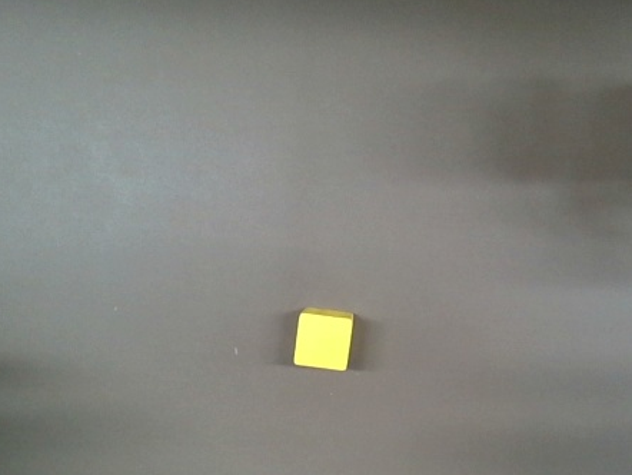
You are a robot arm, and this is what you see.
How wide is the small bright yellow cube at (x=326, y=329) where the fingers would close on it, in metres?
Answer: I'd put it at 0.049 metres.
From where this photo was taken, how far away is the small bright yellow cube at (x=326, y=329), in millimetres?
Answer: Somewhere near 515 millimetres.
